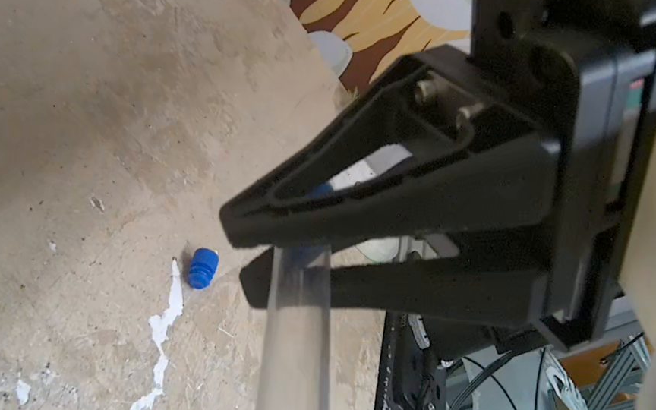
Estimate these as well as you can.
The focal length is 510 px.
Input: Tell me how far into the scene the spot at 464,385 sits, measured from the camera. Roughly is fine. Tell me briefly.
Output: Estimated at 52 cm.
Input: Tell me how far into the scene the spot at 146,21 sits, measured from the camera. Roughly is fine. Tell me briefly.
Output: Estimated at 38 cm.
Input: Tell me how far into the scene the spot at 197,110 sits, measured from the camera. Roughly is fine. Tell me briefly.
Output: Estimated at 38 cm.
